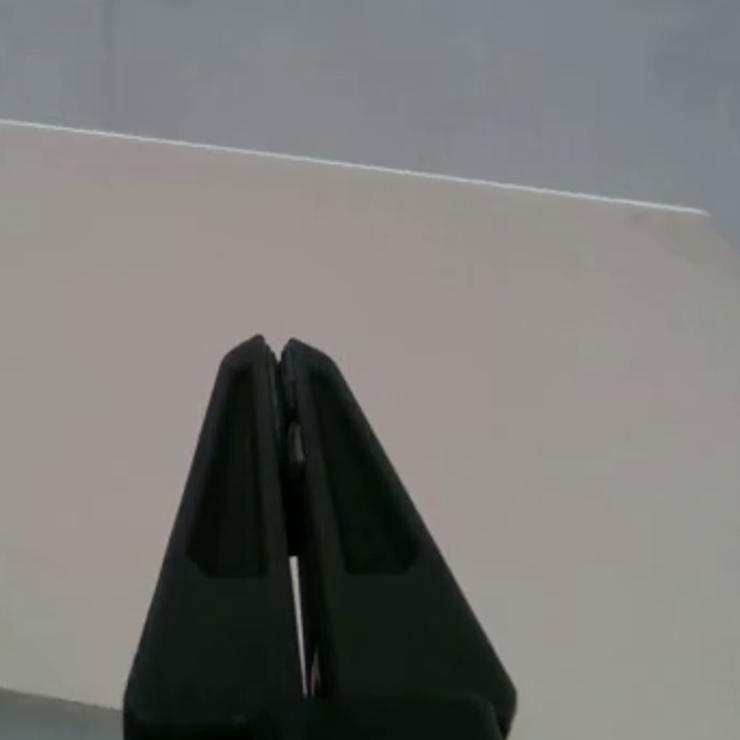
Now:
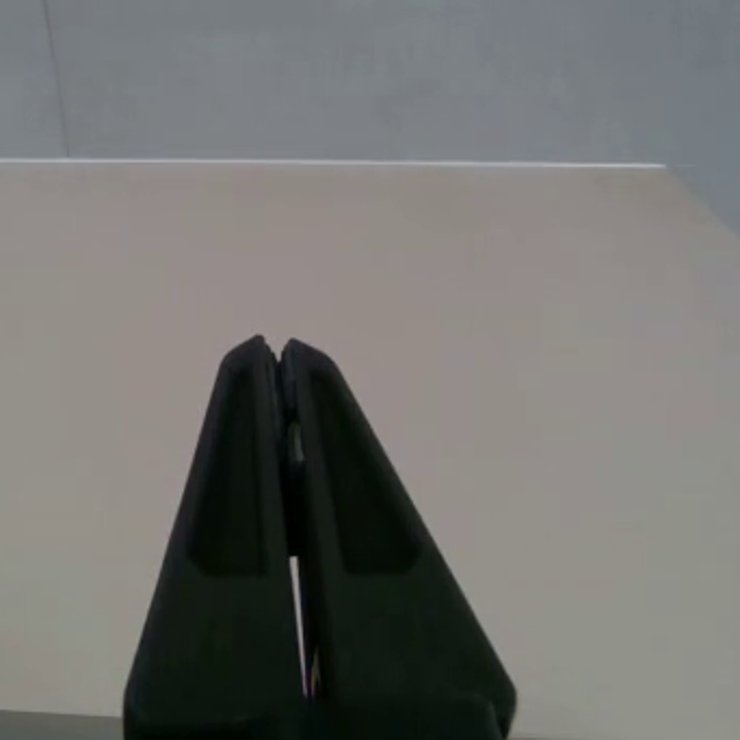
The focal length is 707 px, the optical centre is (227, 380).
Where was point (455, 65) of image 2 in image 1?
[505, 86]
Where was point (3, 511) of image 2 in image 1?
[11, 485]
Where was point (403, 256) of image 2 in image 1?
[432, 273]
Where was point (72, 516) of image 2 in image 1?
[80, 497]
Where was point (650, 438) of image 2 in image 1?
[659, 486]
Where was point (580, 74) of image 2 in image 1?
[630, 110]
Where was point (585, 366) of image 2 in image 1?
[602, 406]
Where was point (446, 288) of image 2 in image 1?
[472, 311]
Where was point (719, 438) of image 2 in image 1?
[727, 494]
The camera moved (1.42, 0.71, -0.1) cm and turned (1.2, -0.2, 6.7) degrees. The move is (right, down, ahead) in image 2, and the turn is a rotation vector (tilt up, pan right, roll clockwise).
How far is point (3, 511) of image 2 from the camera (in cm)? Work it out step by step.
Match in image 1: (11, 485)
Lens distortion: small
With the camera's turn undone = (11, 485) rotated by (-1.2, 0.2, -6.7) degrees = (28, 524)
Disparity in x = 28 - 3 = 25 px
Pixels from centre = 28 - 227 = -199 px
Depth = (focal length * move right - pixels from centre * move ahead) / disparity = (707 * 1.42 - (-199) * (-0.1)) / 25 = (1003.94 - 19.9) / 25 = 984.04 / 25 = 39.4 cm
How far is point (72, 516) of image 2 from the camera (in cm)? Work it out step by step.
Match in image 1: (80, 497)
Lens distortion: small
With the camera's turn undone = (80, 497) rotated by (-1.2, 0.2, -6.7) degrees = (98, 528)
Disparity in x = 98 - 72 = 26 px
Pixels from centre = 98 - 227 = -129 px
Depth = (focal length * move right - pixels from centre * move ahead) / disparity = (707 * 1.42 - (-129) * (-0.1)) / 26 = (1003.94 - 12.9) / 26 = 991.04 / 26 = 38.1 cm
